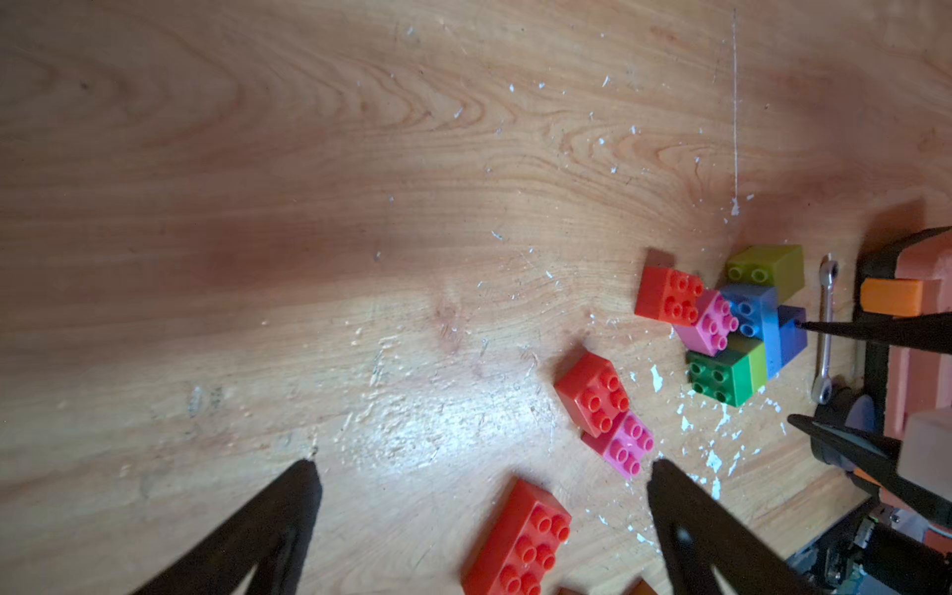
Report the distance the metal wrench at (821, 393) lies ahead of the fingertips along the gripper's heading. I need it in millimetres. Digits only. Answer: 192
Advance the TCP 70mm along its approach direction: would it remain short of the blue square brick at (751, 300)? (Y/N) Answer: Y.
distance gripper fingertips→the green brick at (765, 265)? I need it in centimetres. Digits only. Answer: 26.2
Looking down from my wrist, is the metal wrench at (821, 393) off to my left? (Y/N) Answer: N.
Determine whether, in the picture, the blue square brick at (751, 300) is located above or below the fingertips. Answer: Above.
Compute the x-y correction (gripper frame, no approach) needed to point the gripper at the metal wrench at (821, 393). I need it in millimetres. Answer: 344 to the right; 151 down
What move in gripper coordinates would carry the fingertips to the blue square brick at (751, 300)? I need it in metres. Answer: 0.193 to the right; 0.026 down; 0.146 forward
